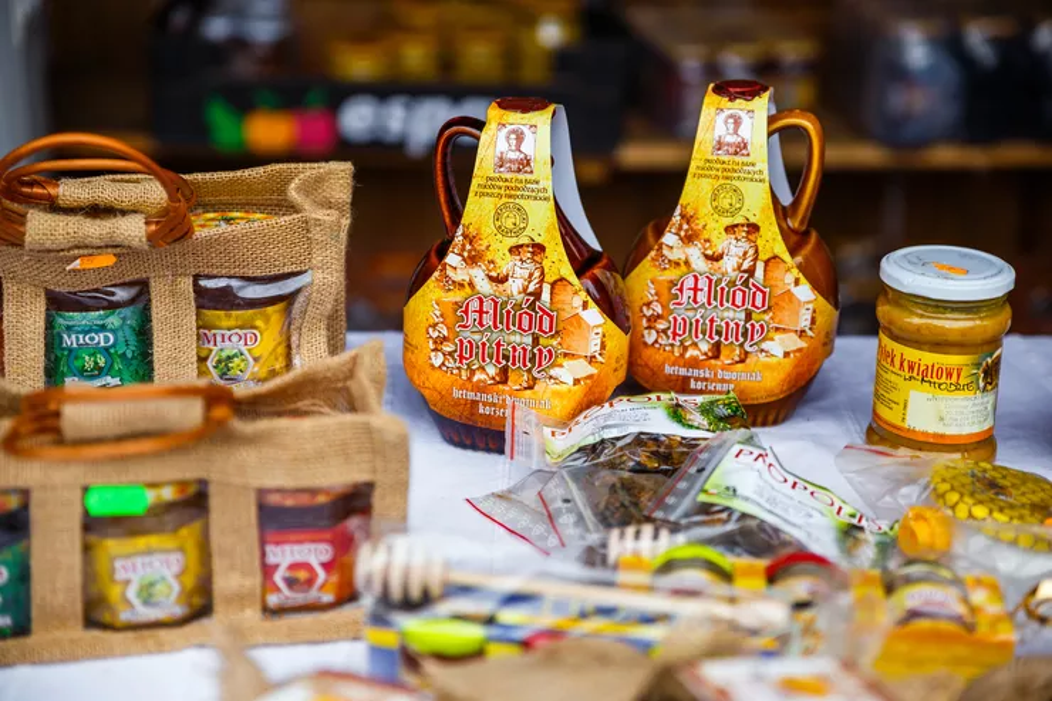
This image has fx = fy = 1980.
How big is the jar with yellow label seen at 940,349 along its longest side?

11.2 cm.

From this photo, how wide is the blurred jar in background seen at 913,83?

9.5 cm.

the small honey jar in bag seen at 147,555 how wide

6.9 cm.

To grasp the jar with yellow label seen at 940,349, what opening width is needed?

6.6 cm.

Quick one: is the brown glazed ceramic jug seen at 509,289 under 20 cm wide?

Yes.

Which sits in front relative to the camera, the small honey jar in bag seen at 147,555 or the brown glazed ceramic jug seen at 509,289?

The small honey jar in bag.

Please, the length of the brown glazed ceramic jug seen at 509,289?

19.4 cm.

